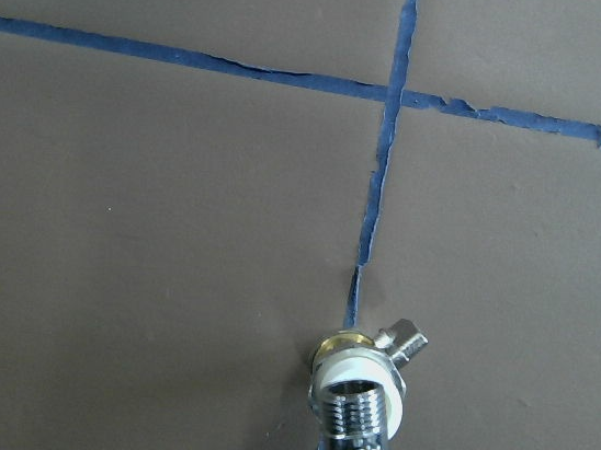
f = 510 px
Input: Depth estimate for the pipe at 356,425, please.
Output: 20.4 centimeters.
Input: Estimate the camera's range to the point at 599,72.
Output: 30.1 centimeters.
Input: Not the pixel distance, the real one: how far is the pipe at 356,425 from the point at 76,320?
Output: 18.9 centimeters.
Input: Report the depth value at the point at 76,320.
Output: 30.8 centimeters.
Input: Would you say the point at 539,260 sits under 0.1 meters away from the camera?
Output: No.
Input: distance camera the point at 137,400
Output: 30.3 centimeters.
